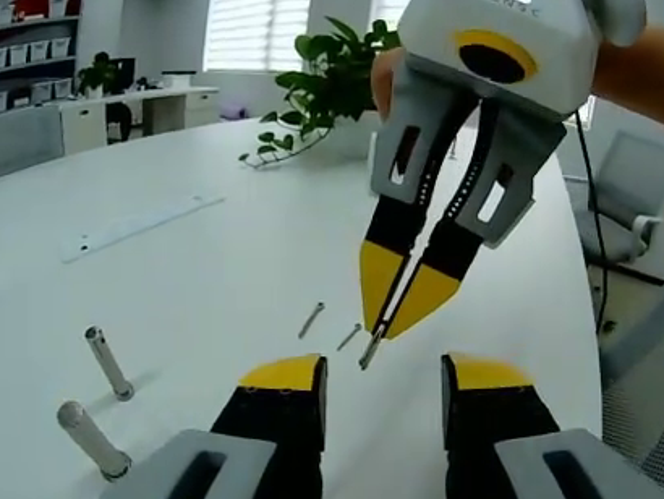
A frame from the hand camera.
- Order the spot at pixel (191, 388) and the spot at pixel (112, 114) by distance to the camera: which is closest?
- the spot at pixel (191, 388)
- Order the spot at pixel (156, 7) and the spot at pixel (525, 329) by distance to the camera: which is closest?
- the spot at pixel (525, 329)
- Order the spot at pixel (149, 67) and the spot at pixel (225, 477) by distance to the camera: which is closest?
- the spot at pixel (225, 477)
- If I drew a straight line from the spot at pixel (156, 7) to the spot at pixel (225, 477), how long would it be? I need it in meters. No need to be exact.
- about 5.98 m
